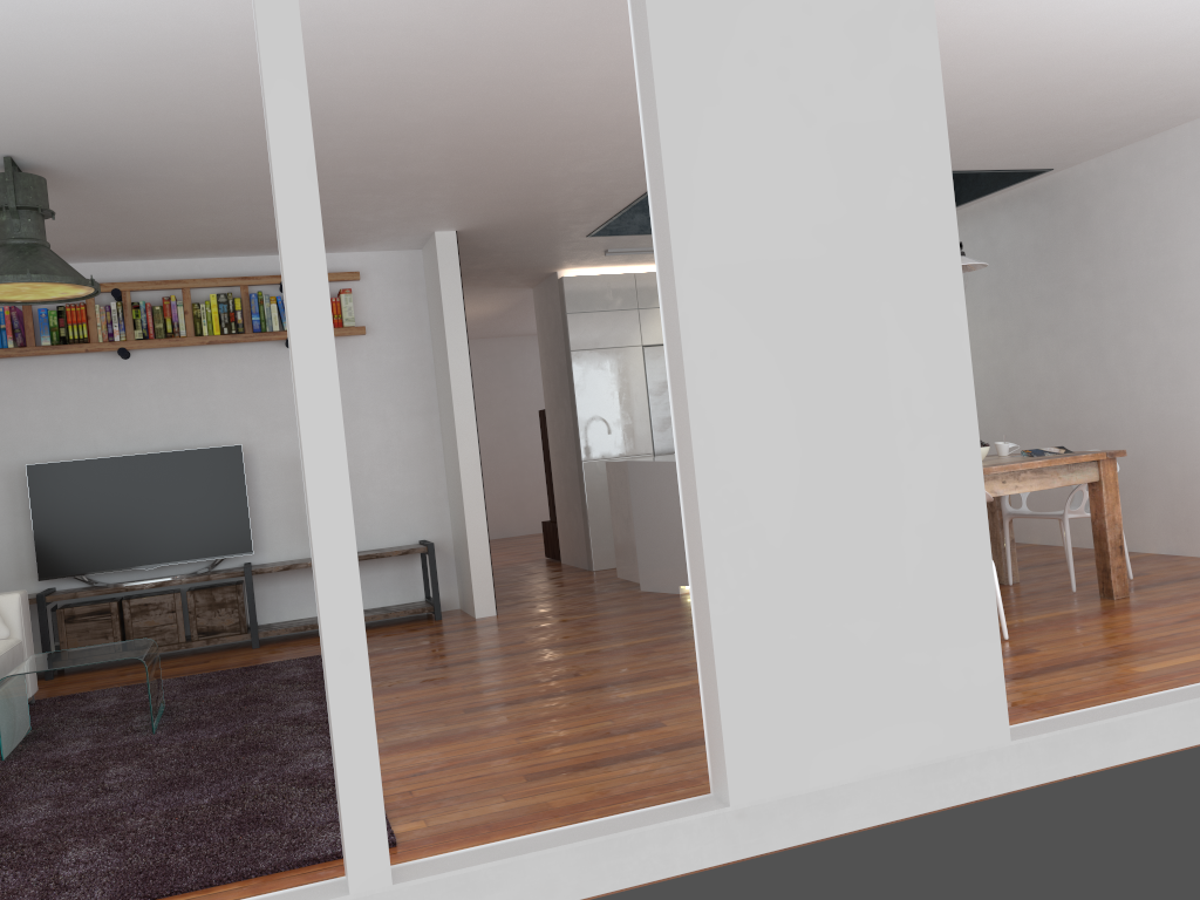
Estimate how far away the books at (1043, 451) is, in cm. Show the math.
Endpoints: (1020, 454), (1071, 450)
Actual span: about 27.0 cm
Apparent span = sqrt((1071 - 1020)^2 + (454 - 450)^2) = 51 px
Focal length: about 1040 px
Distance = focal length * actual span / apparent span = 1040 * 27.0 / 51 = 550.6 cm
